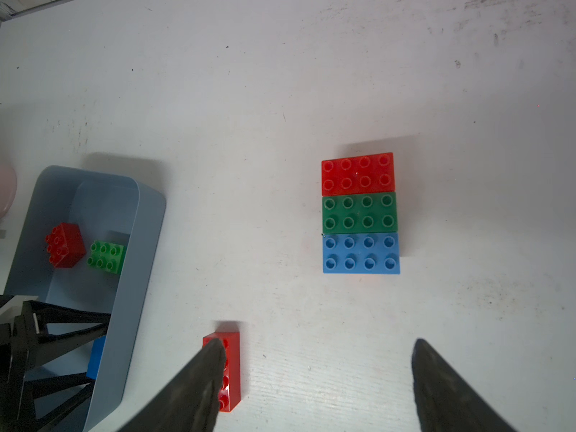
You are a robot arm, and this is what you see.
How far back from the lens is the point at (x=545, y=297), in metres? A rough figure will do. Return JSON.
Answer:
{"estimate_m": 0.18}
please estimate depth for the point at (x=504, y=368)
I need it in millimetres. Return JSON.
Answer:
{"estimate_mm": 181}
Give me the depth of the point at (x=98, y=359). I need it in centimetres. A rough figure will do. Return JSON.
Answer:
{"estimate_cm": 30}
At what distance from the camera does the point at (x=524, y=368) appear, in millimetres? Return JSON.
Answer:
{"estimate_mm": 176}
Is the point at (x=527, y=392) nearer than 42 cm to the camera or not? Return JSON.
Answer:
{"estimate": true}
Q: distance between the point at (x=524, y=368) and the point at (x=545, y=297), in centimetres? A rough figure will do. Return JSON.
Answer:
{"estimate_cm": 6}
